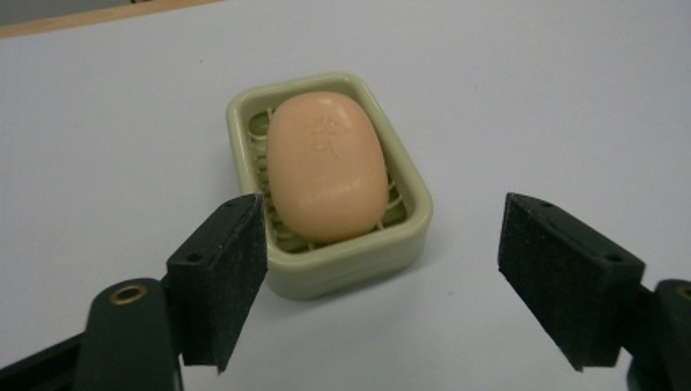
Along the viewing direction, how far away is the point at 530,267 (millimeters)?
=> 87
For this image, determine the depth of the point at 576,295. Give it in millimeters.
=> 73
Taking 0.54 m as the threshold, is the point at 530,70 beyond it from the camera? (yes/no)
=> no
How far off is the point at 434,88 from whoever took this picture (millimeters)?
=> 260
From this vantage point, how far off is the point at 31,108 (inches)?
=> 9.7
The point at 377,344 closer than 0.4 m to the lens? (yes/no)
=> yes
